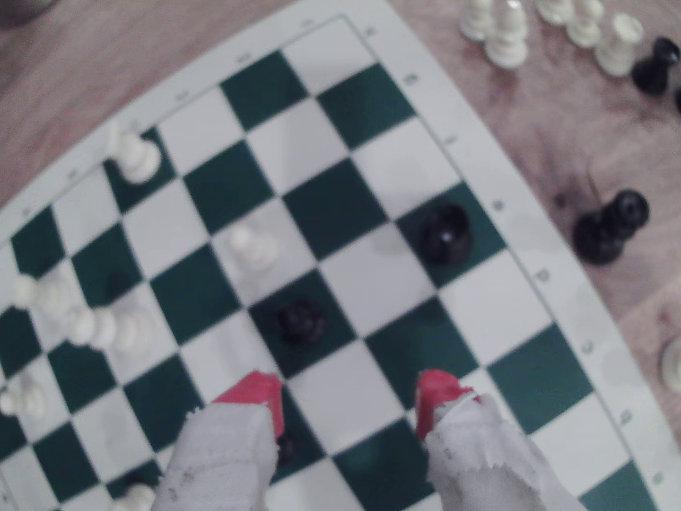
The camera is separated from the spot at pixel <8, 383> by 0.266 m.
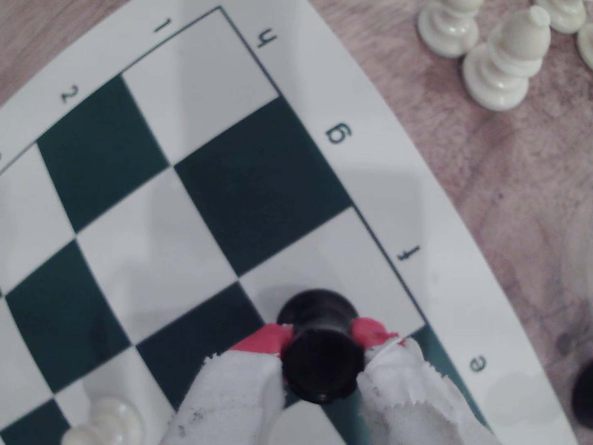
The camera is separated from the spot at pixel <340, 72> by 0.141 m.
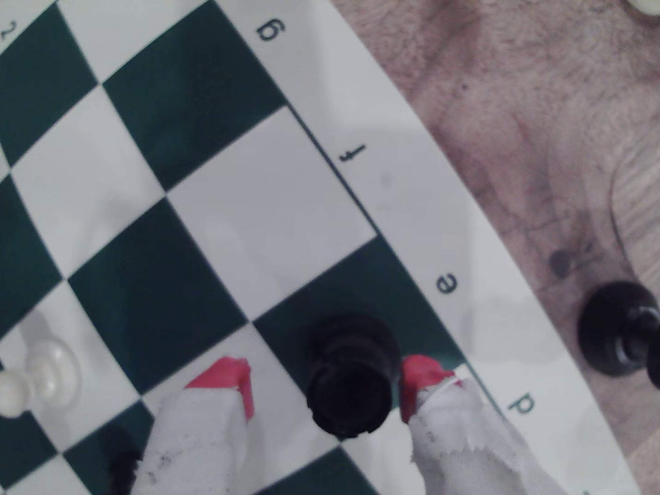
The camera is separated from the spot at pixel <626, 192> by 0.128 m.
